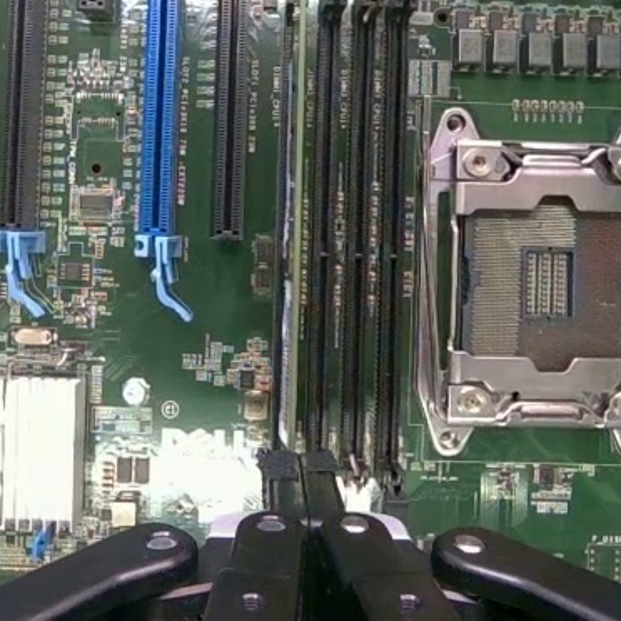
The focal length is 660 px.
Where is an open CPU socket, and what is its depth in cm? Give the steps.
Pixel: (550, 272)
Endpoints: (554, 425), (557, 143)
Apparent size = √((557 - 554)² + (425 - 143)²) = 282 px
Physical size ≈ 8.3 cm
Distance from the camera = focal length × physical size / apparent size = 660 × 8.3 / 282 = 19.4 cm
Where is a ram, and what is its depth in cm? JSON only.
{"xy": [291, 222], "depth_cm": 19.3}
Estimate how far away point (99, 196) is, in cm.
19.6
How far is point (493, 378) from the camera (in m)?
0.19
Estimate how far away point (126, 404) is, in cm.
19.4
